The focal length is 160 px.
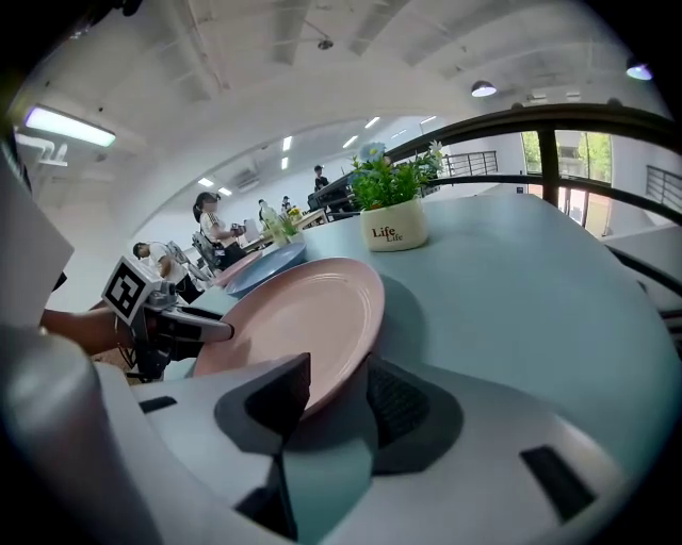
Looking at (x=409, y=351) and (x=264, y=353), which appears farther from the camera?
(x=264, y=353)

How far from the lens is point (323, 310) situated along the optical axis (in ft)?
0.68

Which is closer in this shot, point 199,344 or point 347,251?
point 199,344

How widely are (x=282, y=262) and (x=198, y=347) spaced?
0.32 metres

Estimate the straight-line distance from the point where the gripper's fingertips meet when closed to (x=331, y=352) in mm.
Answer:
34

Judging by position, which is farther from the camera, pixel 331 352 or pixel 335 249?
pixel 335 249

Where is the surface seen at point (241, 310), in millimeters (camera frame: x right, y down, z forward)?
(-151, 56, 221)

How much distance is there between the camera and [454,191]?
365.8 centimetres

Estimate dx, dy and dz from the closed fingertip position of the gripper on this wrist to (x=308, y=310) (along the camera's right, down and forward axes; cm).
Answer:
(-3.7, -0.2, 11.3)

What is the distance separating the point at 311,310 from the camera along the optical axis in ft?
0.71

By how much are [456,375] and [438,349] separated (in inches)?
0.99

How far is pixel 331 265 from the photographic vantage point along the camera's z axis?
238 millimetres

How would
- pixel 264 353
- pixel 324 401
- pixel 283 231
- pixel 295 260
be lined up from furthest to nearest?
1. pixel 283 231
2. pixel 295 260
3. pixel 264 353
4. pixel 324 401

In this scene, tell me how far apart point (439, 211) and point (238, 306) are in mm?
495

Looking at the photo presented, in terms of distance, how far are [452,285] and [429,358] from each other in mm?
92

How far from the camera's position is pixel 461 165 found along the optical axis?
3691 millimetres

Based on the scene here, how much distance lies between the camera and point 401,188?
0.22 m

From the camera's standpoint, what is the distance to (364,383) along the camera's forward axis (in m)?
0.11

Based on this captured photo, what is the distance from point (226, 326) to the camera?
0.19 meters

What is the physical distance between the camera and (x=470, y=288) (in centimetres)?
14.3

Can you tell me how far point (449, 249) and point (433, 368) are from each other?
0.19 m

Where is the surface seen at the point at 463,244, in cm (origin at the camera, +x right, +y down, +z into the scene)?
(19.2, -4.7, 21.2)

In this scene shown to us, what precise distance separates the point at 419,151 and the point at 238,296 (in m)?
0.98

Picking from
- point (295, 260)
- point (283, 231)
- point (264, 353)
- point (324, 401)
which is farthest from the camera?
point (283, 231)

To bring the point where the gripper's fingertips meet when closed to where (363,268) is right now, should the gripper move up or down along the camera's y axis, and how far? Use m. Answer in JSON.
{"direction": "up", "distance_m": 0.059}

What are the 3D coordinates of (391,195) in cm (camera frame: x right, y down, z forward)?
(8.2, -12.5, 23.2)

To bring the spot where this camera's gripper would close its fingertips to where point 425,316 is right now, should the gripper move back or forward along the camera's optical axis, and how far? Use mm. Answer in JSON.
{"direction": "forward", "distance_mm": 34}
